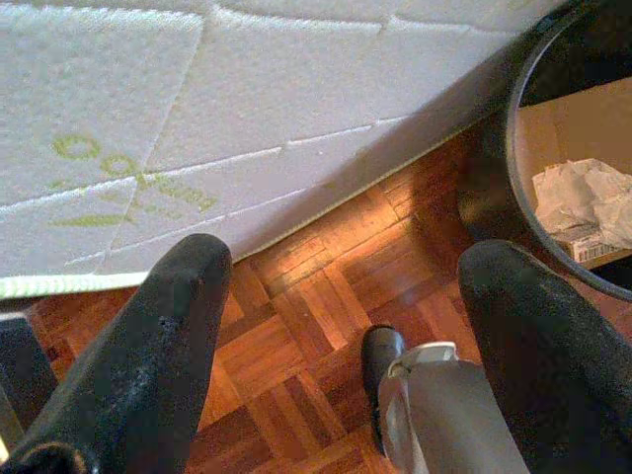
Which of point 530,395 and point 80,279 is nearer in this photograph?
point 530,395

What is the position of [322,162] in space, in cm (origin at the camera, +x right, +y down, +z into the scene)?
(0.2, -6.5, 34.9)

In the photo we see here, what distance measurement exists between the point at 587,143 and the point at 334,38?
1.128 ft

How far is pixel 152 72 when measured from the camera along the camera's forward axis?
0.13 m

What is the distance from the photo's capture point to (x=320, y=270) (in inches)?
25.16

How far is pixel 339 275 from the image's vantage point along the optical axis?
63.3 centimetres

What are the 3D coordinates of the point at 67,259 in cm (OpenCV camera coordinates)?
(-14.7, 1.3, 23.1)

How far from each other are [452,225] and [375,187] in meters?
0.13

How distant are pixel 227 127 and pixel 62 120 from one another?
7.5 cm

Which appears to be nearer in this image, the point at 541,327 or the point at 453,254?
the point at 541,327

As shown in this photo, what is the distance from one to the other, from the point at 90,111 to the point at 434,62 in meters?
0.21

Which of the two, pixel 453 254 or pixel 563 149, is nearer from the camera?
pixel 563 149

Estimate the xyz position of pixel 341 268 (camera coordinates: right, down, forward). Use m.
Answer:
(0.034, 0.050, 0.633)

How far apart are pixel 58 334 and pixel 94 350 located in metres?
0.70

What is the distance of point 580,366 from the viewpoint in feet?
0.20

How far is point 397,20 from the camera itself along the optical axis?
0.616 feet

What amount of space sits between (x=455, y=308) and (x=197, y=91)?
0.55m

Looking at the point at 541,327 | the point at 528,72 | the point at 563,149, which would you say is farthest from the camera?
the point at 563,149

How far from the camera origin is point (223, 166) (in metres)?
0.23

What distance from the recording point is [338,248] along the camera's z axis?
0.63m

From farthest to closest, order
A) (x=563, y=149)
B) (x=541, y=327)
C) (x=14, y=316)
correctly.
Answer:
(x=14, y=316), (x=563, y=149), (x=541, y=327)

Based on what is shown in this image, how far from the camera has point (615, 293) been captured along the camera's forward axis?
1.114 ft

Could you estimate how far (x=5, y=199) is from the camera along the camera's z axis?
0.496ft
